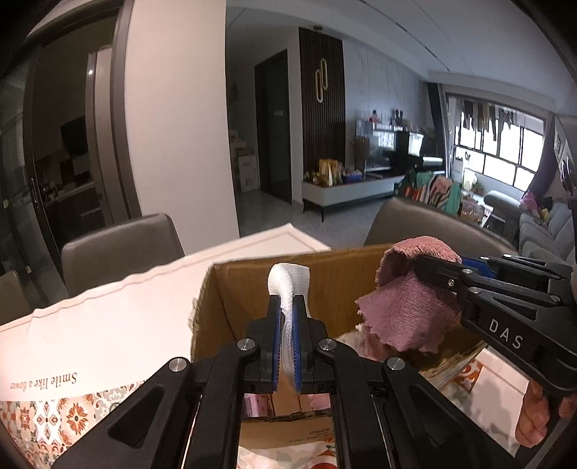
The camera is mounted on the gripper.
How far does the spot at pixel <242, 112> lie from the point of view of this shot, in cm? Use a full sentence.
From the viewpoint of this photo, the spot at pixel <242, 112> is 322.2 cm away.

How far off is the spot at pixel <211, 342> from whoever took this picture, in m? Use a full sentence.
The camera sees the spot at pixel <211, 342> at a depth of 0.162 m.

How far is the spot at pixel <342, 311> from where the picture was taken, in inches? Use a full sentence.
The spot at pixel <342, 311> has a depth from the camera of 10.1 in.

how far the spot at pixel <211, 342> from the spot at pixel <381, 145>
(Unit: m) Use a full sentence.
The actual distance between the spot at pixel <211, 342> and the spot at pixel <381, 145> is close to 3.430 m.

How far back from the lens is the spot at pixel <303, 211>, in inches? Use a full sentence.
In this image, the depth of the spot at pixel <303, 211> is roughly 106.7 in.

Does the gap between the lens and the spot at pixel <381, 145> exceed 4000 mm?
No.

